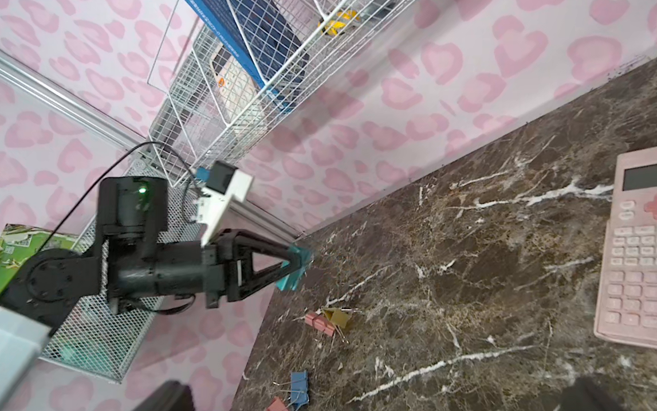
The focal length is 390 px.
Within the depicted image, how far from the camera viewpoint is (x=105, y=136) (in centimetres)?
88.0

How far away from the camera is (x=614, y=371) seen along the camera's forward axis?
0.915 feet

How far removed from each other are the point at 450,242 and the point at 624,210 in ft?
0.720

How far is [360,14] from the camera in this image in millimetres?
322

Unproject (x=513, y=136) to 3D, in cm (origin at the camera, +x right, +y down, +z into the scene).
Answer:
(25.2, -8.8, 49.3)

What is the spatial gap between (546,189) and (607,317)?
0.161 metres

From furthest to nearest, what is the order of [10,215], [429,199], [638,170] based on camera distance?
[10,215], [429,199], [638,170]

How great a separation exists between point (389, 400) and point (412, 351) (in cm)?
5.9

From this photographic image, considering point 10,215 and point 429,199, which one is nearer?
point 429,199

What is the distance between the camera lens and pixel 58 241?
74.7 centimetres

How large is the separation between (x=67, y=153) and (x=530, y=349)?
0.899 metres

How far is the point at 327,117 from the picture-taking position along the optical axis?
0.667 metres

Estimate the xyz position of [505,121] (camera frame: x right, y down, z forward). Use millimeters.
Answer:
(264, -117, 540)

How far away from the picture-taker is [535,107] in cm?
50.4

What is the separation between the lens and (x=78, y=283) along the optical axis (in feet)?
1.343

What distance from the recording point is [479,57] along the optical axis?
480mm

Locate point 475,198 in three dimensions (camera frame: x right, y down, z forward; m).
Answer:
(0.200, -0.010, 0.501)

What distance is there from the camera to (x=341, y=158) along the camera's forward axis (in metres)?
0.738

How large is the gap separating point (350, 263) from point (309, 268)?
6.40 inches

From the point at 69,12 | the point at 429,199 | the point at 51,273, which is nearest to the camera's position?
the point at 51,273

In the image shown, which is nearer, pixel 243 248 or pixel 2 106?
pixel 243 248

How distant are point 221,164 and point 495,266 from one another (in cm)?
32.8

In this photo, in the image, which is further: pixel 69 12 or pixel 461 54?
pixel 69 12
